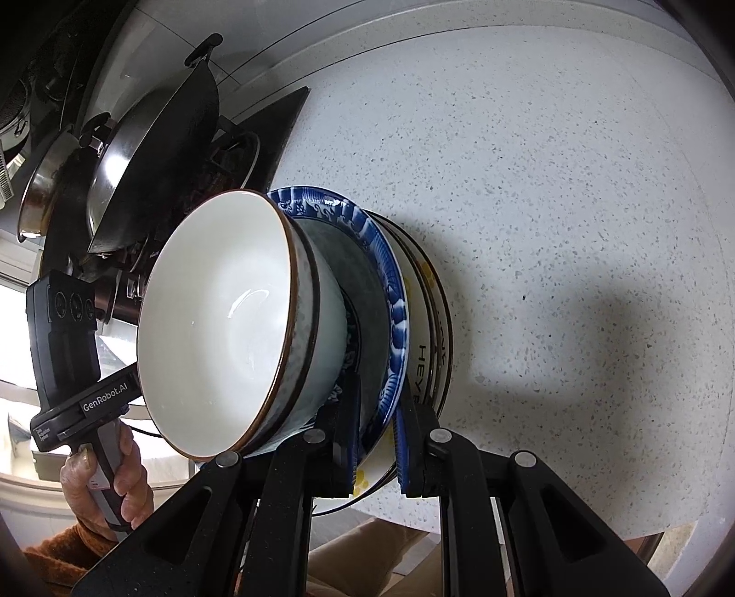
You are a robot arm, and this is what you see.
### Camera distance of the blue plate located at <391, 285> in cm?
10.0 cm

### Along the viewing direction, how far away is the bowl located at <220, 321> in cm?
14.1 cm

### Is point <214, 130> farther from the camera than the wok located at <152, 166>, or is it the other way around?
point <214, 130>

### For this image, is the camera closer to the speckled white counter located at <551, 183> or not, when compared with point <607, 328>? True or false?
false

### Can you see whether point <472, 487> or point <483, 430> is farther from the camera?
point <483, 430>

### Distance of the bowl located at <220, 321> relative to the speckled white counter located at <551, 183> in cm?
24.0 cm

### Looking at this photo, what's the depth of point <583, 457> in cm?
11.6 cm

